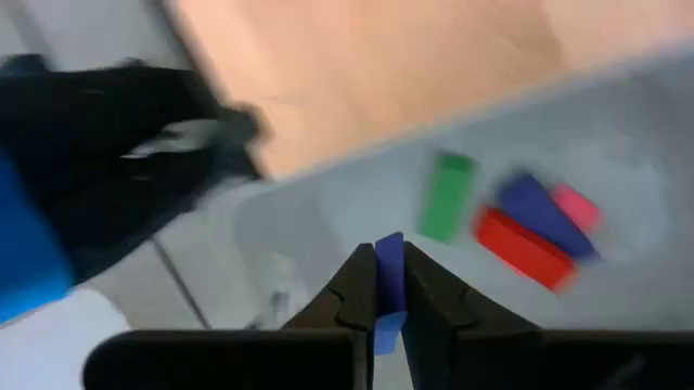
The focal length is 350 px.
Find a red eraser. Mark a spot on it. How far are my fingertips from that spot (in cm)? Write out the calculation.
Where the fingertips would meet: at (382, 256), depth ≈ 10.9 cm
Red eraser: at (524, 249), depth ≈ 17.2 cm
Ahead = object depth - fingertip depth = 17.2 - 10.9 = 6.3 cm
Right of the fingertips ≈ 7.6 cm
Down from the fingertips ≈ 0.7 cm
Distance = sqrt(ahead^2 + right^2 + down^2) = sqrt(6.3^2 + 7.6^2 + 0.7^2) = 9.9 cm
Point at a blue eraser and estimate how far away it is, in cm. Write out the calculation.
Location: (526, 202)
Edge pixels: (507, 182), (582, 257)
Apparent size = sqrt((582 - 507)^2 + (257 - 182)^2) = 106 px
Actual size ≈ 5.0 cm
Distance = focal length * actual size / apparent size = 350 * 5.0 / 106 = 16.5 cm
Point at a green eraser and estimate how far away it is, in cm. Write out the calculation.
Location: (449, 190)
Edge pixels: (433, 238), (460, 155)
Apparent size = sqrt((460 - 433)^2 + (238 - 155)^2) = 87 px
Actual size ≈ 5.1 cm
Distance = focal length * actual size / apparent size = 350 * 5.1 / 87 = 20.5 cm
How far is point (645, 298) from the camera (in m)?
0.168
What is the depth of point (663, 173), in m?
0.148
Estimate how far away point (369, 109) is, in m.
0.200
